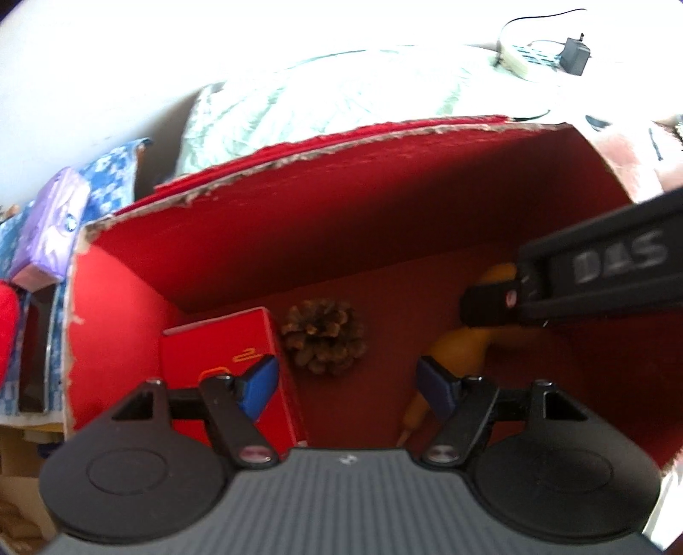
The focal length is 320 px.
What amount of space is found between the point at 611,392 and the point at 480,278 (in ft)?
0.457

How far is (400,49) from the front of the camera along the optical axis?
42.2cm

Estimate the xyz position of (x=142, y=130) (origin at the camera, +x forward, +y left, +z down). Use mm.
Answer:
(446, 388, -286)

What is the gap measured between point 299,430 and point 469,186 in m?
0.183

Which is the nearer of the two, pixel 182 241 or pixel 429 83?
pixel 182 241

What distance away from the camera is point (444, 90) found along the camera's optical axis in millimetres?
375

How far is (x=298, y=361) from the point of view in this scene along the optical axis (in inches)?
7.82

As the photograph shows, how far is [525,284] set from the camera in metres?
0.072

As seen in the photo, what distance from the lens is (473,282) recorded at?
9.63 inches

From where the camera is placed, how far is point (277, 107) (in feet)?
1.204

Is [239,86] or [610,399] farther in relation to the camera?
[239,86]

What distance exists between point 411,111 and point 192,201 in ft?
1.049

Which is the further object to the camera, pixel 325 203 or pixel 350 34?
pixel 350 34

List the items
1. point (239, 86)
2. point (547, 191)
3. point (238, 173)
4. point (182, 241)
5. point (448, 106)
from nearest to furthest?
point (238, 173)
point (182, 241)
point (547, 191)
point (448, 106)
point (239, 86)

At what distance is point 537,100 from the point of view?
1.236 feet

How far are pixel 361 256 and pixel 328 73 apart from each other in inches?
13.50

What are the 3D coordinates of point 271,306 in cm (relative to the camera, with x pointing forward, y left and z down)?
(24.3, 6.2, 1.7)

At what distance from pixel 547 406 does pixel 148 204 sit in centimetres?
18.4

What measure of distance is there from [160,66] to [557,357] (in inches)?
25.52

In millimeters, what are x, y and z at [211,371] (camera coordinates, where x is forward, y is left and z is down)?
(176, 85, 53)

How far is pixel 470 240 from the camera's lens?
0.818 feet

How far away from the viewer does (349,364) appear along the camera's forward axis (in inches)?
7.85

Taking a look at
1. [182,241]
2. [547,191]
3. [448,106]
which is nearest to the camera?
[182,241]
